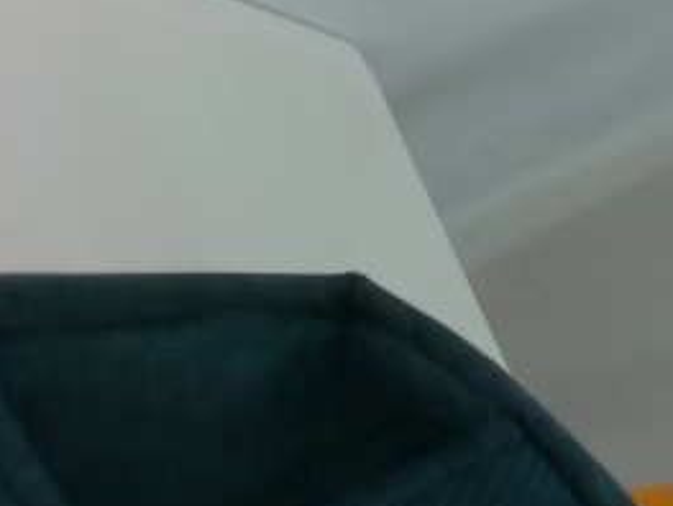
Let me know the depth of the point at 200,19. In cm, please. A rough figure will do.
74 centimeters
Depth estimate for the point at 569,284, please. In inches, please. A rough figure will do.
64 inches
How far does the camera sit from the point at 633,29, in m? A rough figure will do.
1.09 meters
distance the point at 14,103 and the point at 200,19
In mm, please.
201 millimeters
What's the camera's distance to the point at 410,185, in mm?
909 millimeters
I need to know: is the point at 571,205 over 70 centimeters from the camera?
Yep
